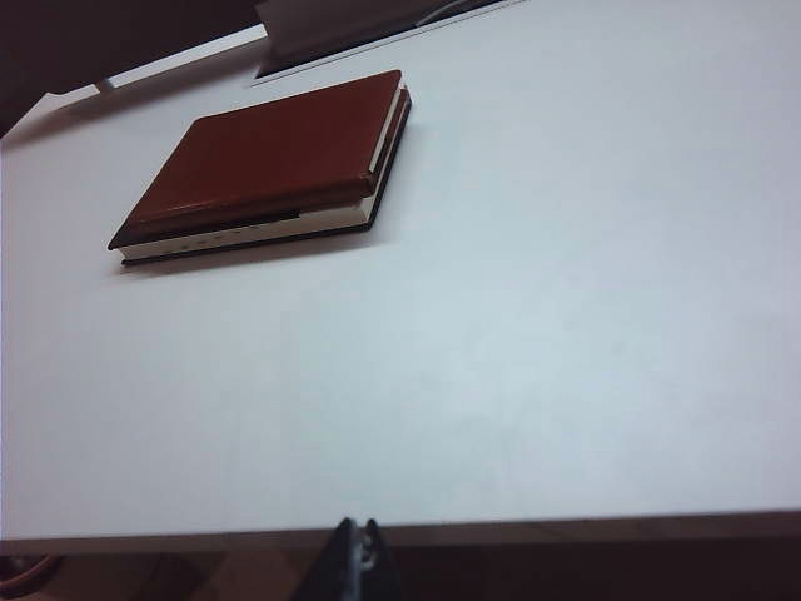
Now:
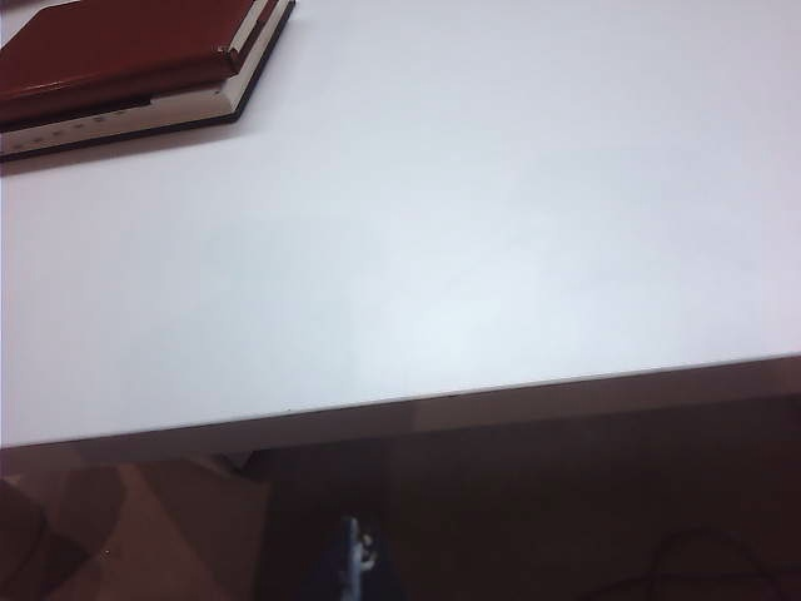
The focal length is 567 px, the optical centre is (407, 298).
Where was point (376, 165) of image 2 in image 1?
[500, 284]
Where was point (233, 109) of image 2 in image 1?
[367, 219]
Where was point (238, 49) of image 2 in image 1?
[372, 169]
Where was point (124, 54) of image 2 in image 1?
[275, 175]
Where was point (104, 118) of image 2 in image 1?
[256, 228]
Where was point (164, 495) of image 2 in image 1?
hidden
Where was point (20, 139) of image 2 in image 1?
[185, 243]
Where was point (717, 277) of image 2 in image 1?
out of view
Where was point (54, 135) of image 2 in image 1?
[214, 240]
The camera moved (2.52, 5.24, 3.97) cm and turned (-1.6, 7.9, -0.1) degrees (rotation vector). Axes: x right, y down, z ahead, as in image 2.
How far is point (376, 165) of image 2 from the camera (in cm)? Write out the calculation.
Match in image 1: (500, 284)
Lens distortion: small
With the camera's turn undone = (500, 284) rotated by (1.6, -7.9, 0.1) degrees = (421, 268)
Shift in y = 268 - 165 = 103 px
Pixels from centre = 268 - 298 = -30 px
Depth = (focal length × move down - pixels from centre × move ahead) / shift = (567 × 5.24 - (-30) × 3.97) / 103 = (2971.08 - (-119.1)) / 103 = 3090.18 / 103 = 30.0 cm
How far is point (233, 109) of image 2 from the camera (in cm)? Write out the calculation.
Match in image 1: (367, 219)
Lens distortion: small
With the camera's turn undone = (367, 219) rotated by (1.6, -7.9, 0.1) degrees = (287, 201)
Shift in y = 201 - 109 = 92 px
Pixels from centre = 201 - 298 = -97 px
Depth = (focal length × move down - pixels from centre × move ahead) / shift = (567 × 5.24 - (-97) × 3.97) / 92 = (2971.08 - (-385.09)) / 92 = 3356.17 / 92 = 36.5 cm
